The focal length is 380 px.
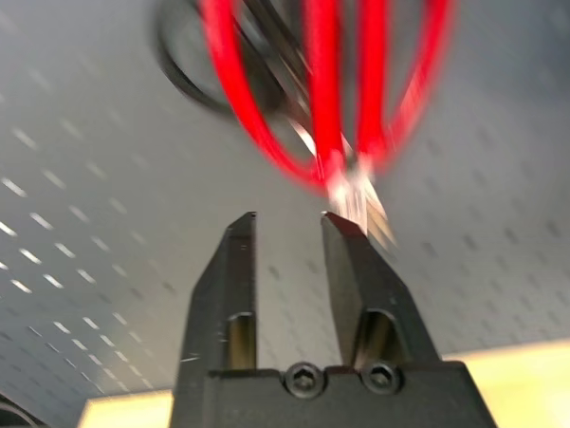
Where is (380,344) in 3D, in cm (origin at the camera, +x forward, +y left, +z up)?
(8.7, -2.2, -3.0)

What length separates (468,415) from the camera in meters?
0.061

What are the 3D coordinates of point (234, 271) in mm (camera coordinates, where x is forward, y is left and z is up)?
(95, 13, -15)

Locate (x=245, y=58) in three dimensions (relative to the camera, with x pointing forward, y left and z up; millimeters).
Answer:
(160, 17, 67)

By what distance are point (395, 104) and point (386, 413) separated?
0.152 meters

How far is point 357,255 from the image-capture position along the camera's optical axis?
0.337 feet

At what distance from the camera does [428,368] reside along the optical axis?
6.9 cm

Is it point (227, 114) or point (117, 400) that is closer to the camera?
point (227, 114)

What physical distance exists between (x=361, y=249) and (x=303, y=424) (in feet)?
0.180

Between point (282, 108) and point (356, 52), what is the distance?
41mm

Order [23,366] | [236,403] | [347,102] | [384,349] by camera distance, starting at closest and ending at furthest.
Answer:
[236,403], [384,349], [347,102], [23,366]

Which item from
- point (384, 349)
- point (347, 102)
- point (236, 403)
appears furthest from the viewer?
point (347, 102)

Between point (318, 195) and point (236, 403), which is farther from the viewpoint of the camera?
point (318, 195)

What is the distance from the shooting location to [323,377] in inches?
2.64

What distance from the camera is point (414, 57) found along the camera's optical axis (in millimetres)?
169

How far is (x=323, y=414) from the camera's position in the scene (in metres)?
0.061

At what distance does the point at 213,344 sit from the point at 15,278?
0.236 meters

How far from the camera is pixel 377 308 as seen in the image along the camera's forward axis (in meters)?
0.084

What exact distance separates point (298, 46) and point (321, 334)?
0.692 feet

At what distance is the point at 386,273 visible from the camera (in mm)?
96

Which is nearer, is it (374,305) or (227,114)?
(374,305)

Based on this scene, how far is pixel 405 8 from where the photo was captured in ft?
0.513

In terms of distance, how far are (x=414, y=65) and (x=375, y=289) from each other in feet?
0.407
